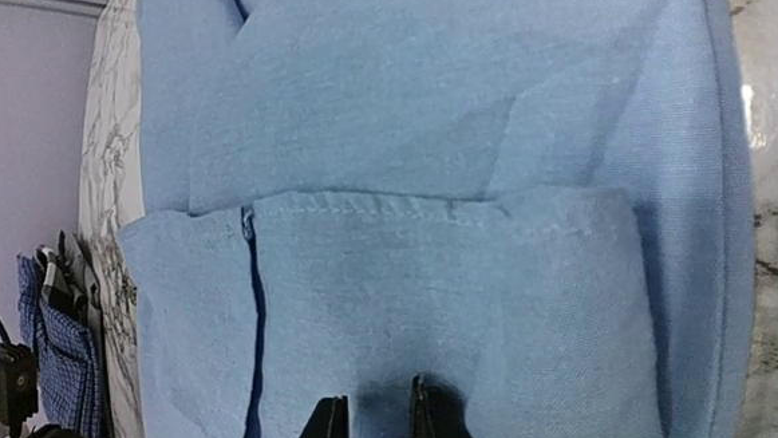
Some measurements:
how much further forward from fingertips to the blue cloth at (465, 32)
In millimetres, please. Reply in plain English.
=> Around 39 mm to go.
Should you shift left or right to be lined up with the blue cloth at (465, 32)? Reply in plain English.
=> From what I can see, right.
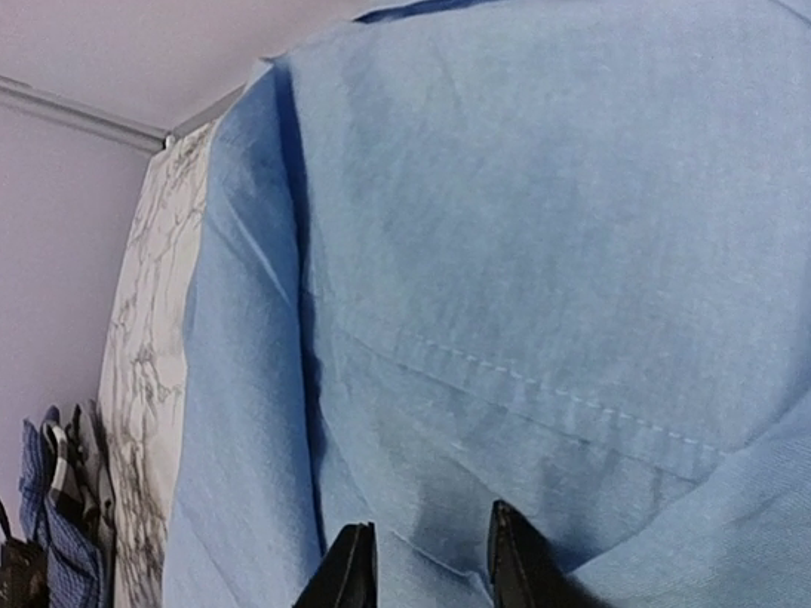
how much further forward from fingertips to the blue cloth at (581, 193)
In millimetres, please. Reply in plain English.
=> Around 32 mm to go.
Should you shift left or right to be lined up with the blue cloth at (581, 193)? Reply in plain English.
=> From what I can see, right.
